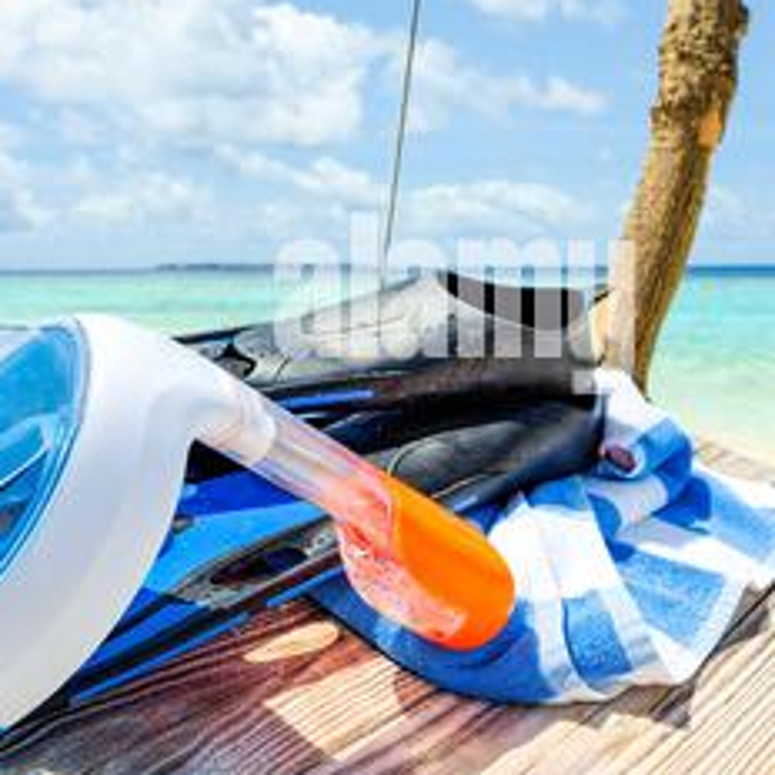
Any idea how far the blue and white striped towel at <612, 569> is from the snorkel tube at <369, 519>?
Options: 8.5 centimeters | 17.2 centimeters
=> 17.2 centimeters
how much further is the spot at <559, 546> than the snorkel tube at <369, 519> from the cam
Options: 7.1 centimeters | 18.4 centimeters | 11.4 centimeters | 4.4 centimeters
=> 11.4 centimeters
Length of the straight line joining the spot at <111, 556> and the spot at <559, 546>?
Options: 41.1 centimeters | 29.0 centimeters
=> 29.0 centimeters
Guess how far the blue and white striped towel at <612, 569> is from the lens.
Options: 7.2 centimeters | 31.1 centimeters | 15.0 centimeters | 64.6 centimeters
=> 64.6 centimeters
Please tell me the depth of the spot at <111, 556> as seen from the camera.
Options: 77.8 centimeters | 208.4 centimeters | 47.5 centimeters | 127.3 centimeters
=> 47.5 centimeters
Judging from the image, how far is the spot at <188, 536> from the spot at <606, 649>?
Options: 24.1 centimeters | 38.8 centimeters
=> 24.1 centimeters
